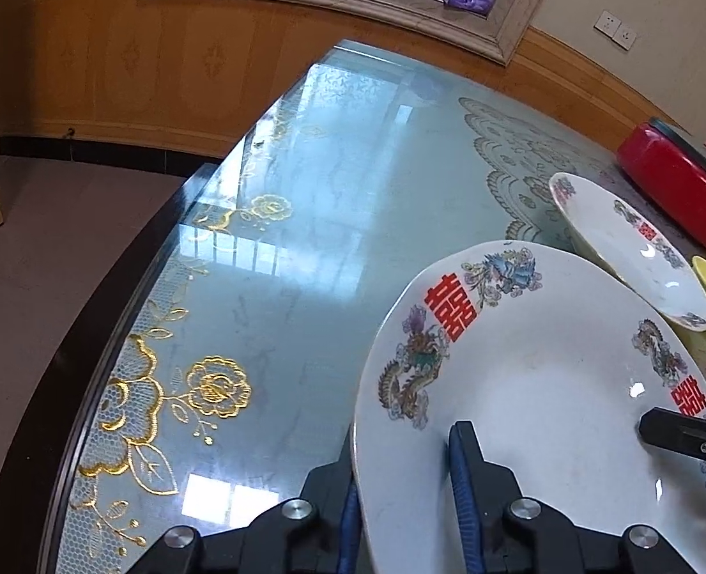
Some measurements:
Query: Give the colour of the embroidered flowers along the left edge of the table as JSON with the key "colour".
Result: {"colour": "gold"}
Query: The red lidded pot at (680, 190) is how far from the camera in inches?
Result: 19.4
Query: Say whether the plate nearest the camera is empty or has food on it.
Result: The nearest plate is empty.
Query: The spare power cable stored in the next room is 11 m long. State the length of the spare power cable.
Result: The spare power cable is 11 m long.
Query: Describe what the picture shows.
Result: A black gripper is at the rim of a decorated white plate over a shiny table with lace-like patterns, with another plate and a red object to the right.
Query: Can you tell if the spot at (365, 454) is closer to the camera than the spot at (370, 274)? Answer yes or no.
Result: yes
